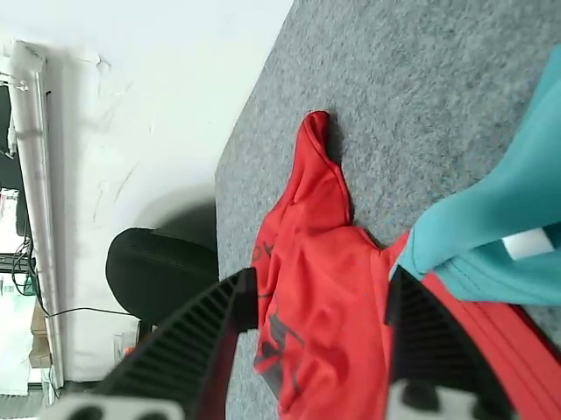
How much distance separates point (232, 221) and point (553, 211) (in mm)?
410

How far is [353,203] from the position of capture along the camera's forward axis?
10.73 inches

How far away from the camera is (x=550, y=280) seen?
5.48 inches

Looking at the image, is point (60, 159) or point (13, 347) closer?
point (60, 159)

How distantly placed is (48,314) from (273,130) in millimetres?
816

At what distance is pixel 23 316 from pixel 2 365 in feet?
1.007

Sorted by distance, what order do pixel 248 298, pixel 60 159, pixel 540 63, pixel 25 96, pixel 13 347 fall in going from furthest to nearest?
pixel 13 347, pixel 60 159, pixel 25 96, pixel 540 63, pixel 248 298

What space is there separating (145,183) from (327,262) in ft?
1.547

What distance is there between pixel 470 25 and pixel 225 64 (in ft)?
1.106

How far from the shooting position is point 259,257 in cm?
33.5

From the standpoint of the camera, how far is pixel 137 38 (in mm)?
447

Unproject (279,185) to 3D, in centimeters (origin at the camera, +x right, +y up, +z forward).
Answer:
(0.0, 2.5, 39.4)

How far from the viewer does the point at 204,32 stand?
1.469 feet

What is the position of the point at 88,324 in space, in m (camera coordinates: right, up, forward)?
(-0.503, -0.297, 1.044)

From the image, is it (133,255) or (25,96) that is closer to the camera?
(25,96)

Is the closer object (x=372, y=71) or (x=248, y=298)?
(x=248, y=298)

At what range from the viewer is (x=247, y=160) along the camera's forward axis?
49.6 cm

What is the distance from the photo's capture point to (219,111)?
0.542 m

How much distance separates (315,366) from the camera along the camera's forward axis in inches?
10.07

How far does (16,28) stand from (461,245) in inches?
19.31

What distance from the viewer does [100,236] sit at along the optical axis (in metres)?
0.758

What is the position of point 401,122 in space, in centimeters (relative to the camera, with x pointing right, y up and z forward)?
(7.3, 5.4, 23.8)

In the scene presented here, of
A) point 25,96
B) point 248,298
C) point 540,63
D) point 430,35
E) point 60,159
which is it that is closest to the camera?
point 248,298
